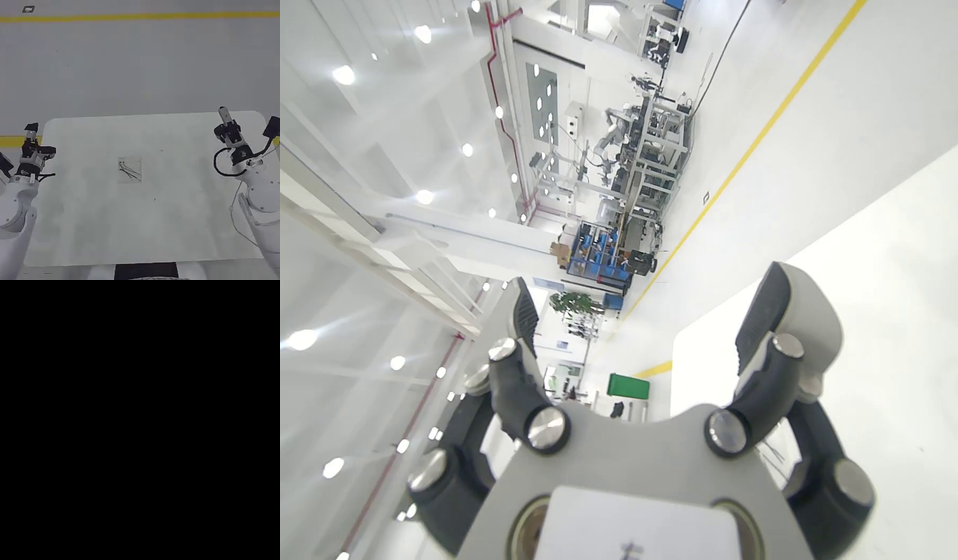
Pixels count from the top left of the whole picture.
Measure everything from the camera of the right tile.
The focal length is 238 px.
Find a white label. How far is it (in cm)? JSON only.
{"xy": [628, 521], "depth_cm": 4.3}
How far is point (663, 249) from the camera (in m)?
3.90
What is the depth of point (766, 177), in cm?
169.4
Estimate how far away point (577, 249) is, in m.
5.34
